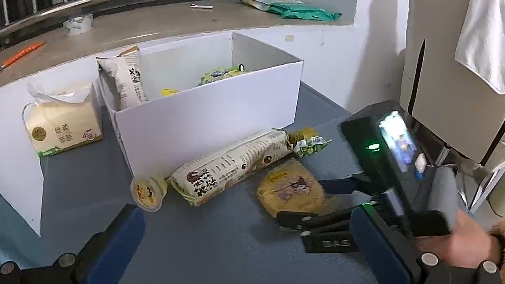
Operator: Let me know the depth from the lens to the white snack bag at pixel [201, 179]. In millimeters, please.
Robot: Roughly 275 millimeters from the viewpoint.
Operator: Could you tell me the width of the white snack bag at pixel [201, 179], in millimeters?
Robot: Probably around 45 millimeters.
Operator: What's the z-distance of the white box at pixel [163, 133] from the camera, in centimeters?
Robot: Approximately 29 centimeters.
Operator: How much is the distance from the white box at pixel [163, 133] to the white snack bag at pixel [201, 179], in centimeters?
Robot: Just about 7 centimeters.
